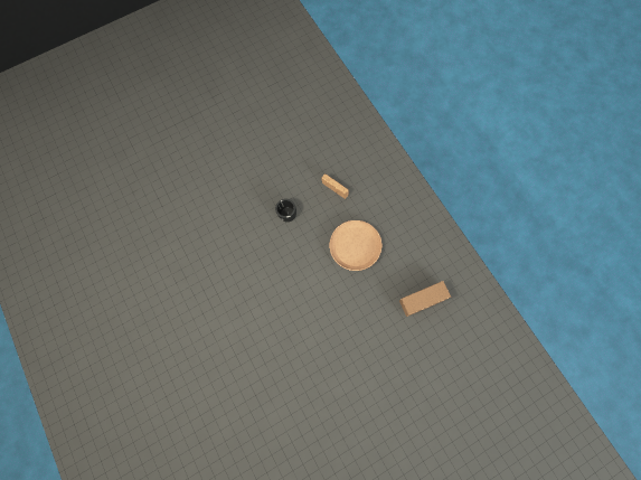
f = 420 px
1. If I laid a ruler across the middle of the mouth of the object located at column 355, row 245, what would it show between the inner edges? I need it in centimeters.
about 10 cm
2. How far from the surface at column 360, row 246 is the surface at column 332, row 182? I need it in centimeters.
about 14 cm
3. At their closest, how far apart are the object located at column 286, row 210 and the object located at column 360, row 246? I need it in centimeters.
about 8 cm
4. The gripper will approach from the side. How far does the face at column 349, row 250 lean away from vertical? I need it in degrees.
about 90°
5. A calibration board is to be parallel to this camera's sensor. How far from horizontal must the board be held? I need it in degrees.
about 16°
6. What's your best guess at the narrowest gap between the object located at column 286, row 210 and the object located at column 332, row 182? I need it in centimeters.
about 8 cm
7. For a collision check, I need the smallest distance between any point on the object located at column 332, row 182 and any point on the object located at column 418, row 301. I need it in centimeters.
about 23 cm
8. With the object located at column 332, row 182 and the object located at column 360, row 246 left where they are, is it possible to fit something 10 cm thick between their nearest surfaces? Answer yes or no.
no
